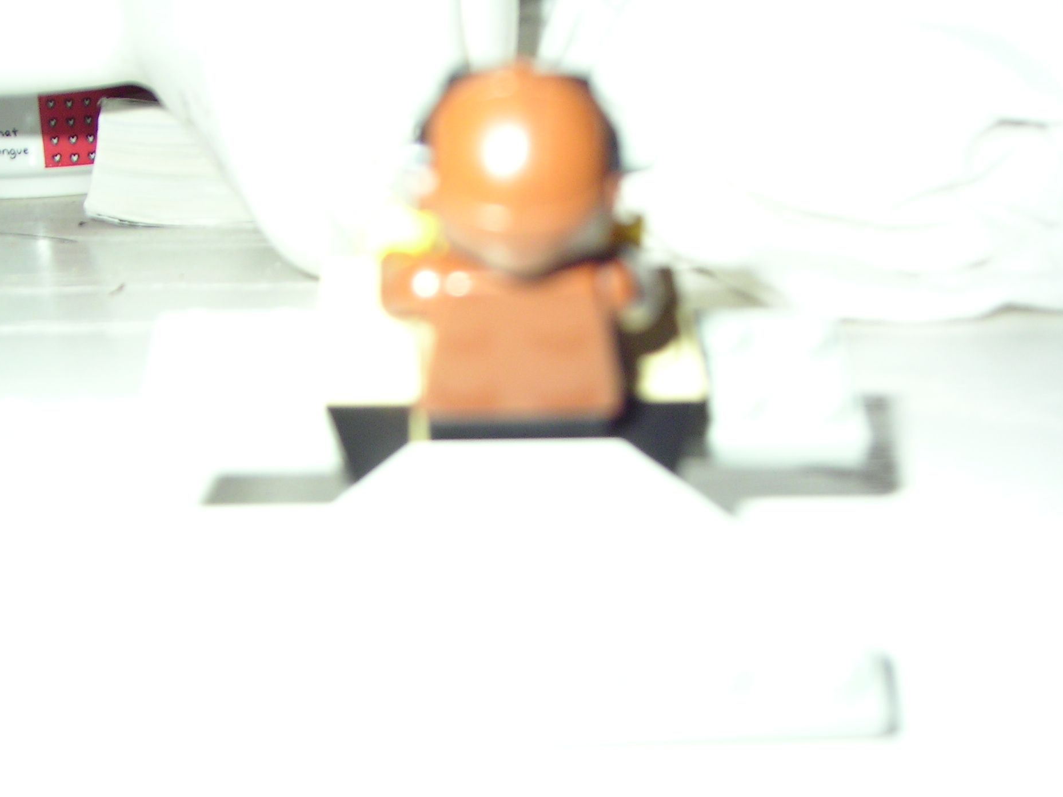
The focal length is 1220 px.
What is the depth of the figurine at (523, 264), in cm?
9.6
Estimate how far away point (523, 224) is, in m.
0.09
